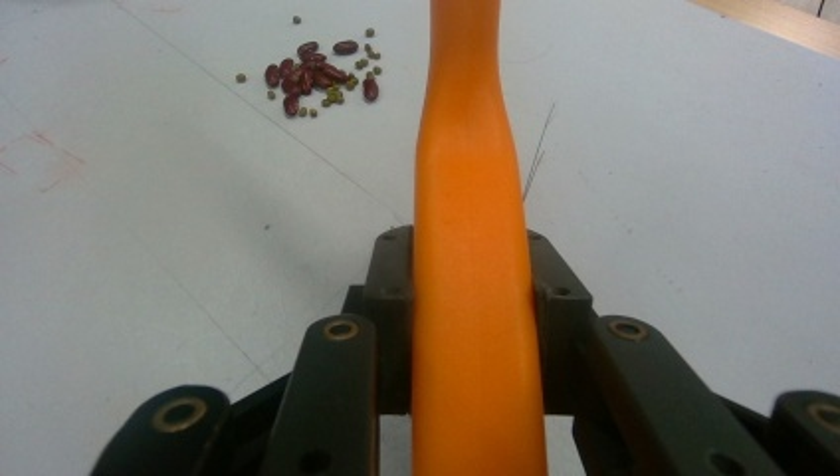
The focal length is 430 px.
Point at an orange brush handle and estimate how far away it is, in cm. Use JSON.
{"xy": [476, 397], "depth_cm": 7.2}
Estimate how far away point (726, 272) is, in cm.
20.5
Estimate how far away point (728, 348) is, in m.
0.185
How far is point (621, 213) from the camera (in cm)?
22.1
